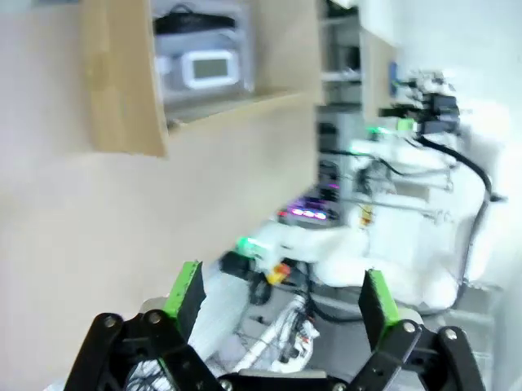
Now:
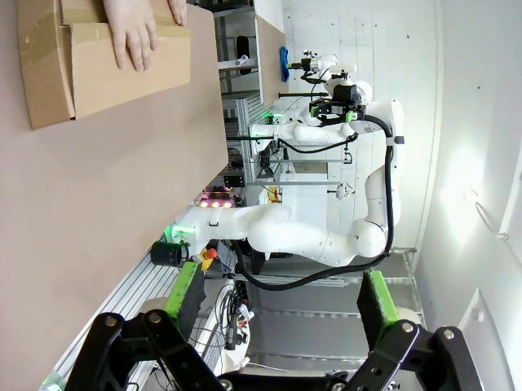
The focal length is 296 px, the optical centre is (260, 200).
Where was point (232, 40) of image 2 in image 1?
[345, 49]
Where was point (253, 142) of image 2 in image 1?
[351, 158]
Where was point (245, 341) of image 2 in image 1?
[303, 357]
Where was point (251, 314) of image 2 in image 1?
[315, 331]
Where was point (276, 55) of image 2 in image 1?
[385, 70]
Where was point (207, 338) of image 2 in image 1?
[260, 350]
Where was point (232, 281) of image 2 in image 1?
[301, 298]
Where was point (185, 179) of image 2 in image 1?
[262, 198]
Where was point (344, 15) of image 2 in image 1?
[456, 31]
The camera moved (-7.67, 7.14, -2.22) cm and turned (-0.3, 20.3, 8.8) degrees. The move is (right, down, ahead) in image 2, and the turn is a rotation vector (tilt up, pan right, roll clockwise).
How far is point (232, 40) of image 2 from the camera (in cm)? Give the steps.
Match in image 1: (345, 49)
Lens distortion: too large to triangulate
Estimated depth ~ 288.5 cm
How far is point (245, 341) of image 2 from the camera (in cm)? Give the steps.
Match in image 1: (303, 357)
Lens distortion: too large to triangulate
Estimated depth ~ 149.3 cm
